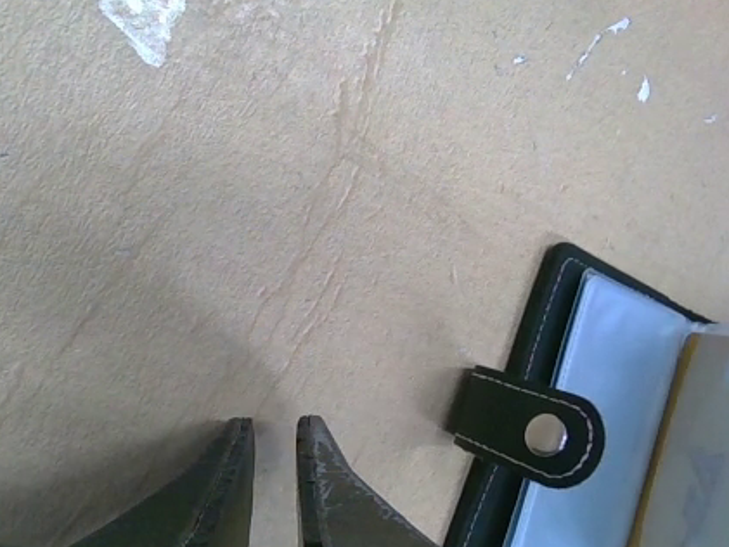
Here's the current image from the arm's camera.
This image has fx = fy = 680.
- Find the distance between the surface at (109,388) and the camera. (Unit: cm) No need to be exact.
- 13 cm from the camera.
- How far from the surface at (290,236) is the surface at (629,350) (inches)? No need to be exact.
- Roughly 5 in.
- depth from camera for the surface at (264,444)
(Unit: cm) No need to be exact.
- 15 cm.
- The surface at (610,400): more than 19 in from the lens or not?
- no
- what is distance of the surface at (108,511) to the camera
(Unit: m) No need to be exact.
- Its depth is about 0.13 m.
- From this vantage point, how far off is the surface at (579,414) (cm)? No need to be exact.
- Looks like 15 cm.
